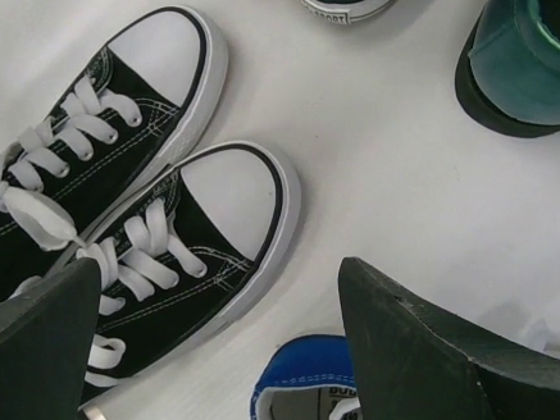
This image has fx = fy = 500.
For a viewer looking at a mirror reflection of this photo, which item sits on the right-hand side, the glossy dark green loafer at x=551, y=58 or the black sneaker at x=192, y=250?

the black sneaker

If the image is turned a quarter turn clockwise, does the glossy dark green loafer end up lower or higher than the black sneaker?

lower

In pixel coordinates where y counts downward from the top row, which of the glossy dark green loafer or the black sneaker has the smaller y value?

the glossy dark green loafer

